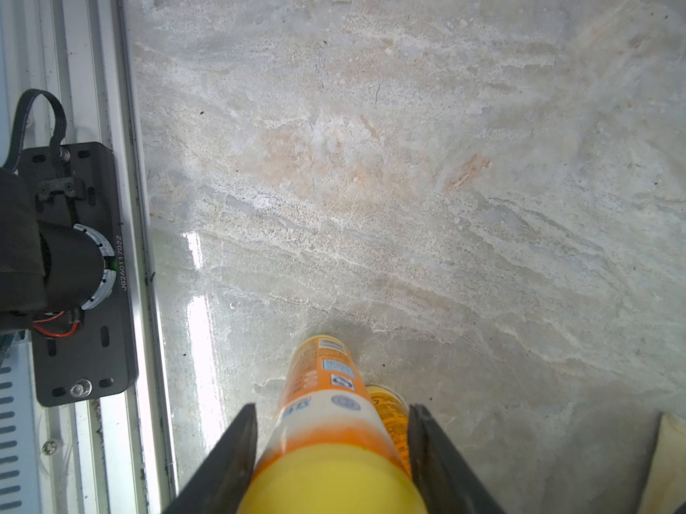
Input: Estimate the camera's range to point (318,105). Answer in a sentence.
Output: Point (318,105) has a depth from the camera of 280 millimetres.
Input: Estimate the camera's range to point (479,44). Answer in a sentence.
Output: Point (479,44) has a depth from the camera of 305 millimetres.
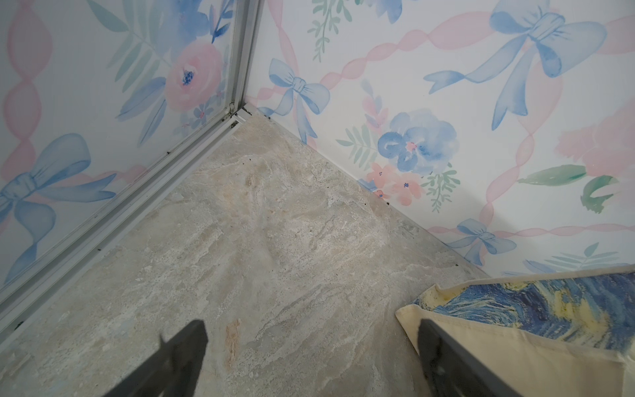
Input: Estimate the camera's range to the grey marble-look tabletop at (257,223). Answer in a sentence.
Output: The grey marble-look tabletop at (257,223) has a depth from the camera of 399 millimetres.
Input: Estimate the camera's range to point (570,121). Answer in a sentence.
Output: Point (570,121) has a depth from the camera of 357 millimetres.
